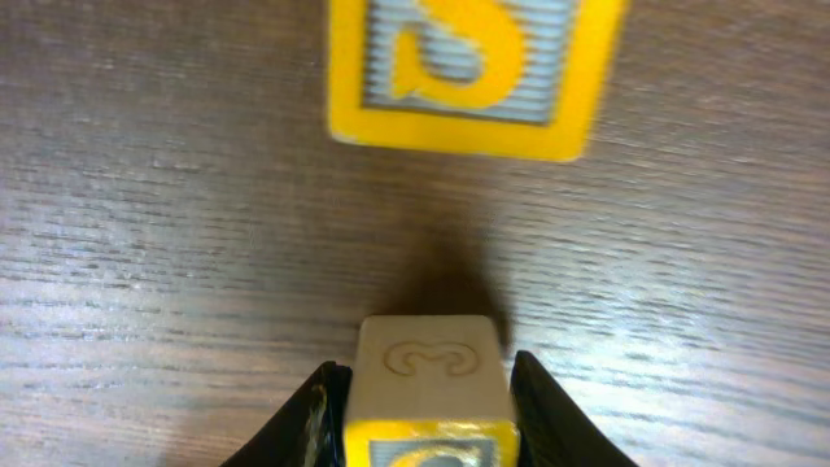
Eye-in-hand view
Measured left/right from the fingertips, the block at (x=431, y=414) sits 0.004 m to the right.
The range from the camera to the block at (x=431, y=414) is 0.070 m.
